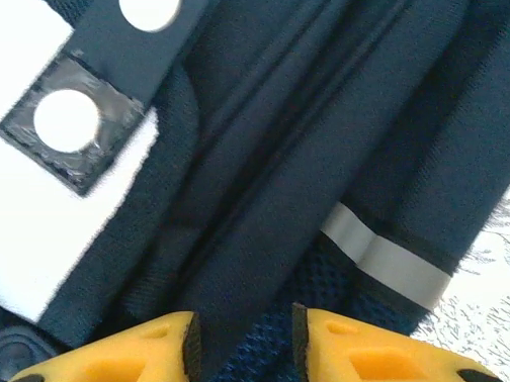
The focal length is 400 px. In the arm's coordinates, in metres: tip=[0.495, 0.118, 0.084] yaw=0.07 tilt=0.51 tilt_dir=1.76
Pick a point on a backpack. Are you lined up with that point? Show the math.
Backpack: at (321, 88)
Where the gripper would land: (250, 317)
Offset right in the picture ≈ 0.020 m
Offset up in the picture ≈ 0.061 m
Picture right, in the arm's axes = (cos(yaw), sin(yaw)) = (cos(0.07), sin(0.07)) = (0.998, 0.070)
Picture up, in the arm's axes = (-sin(yaw), cos(yaw)) = (-0.070, 0.998)
Move = offset right × picture right + offset up × picture up = 0.020 × (0.998, 0.070) + 0.061 × (-0.070, 0.998) = (0.016, 0.062) m
Target = tip + move = (0.495, 0.118) + (0.016, 0.062) = (0.511, 0.180) m
Length of the move = √(0.016² + 0.062²) = 0.064 m
Lined up (within 0.02 m)? 0.064 ≥ 0.02, so no
